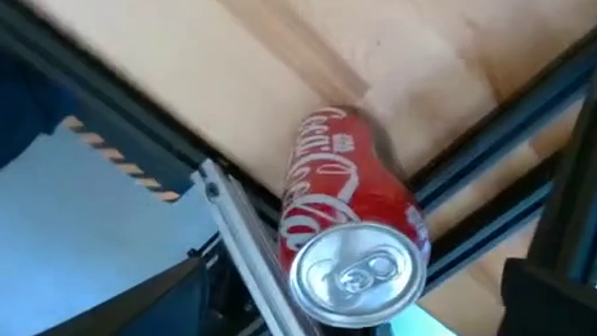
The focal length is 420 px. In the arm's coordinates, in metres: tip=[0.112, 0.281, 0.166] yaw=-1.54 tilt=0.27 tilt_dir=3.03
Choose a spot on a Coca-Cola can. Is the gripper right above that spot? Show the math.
Coca-Cola can: at (354, 241)
Where the gripper would land: (349, 70)
Error right in the image ≈ 0.001 m
Error up in the image ≈ -0.027 m
Image right, in the arm's axes = (cos(yaw), sin(yaw)) = (cos(-1.54), sin(-1.54)) = (0.031, -1.000)
Image up, in the arm's axes = (-sin(yaw), cos(yaw)) = (1.000, 0.031)
Move = error right · image right + error up · image up = 0.001 · (0.031, -1.000) + (-0.027) · (1.000, 0.031) = (-0.027, -0.002) m
Target = tip + move = (0.112, 0.281) + (-0.027, -0.002) = (0.085, 0.279) m
Distance to move = √((-0.027)² + (-0.002)²) = 0.027 m
Lined up (within 0.02 m)? 0.027 ≥ 0.02, so no
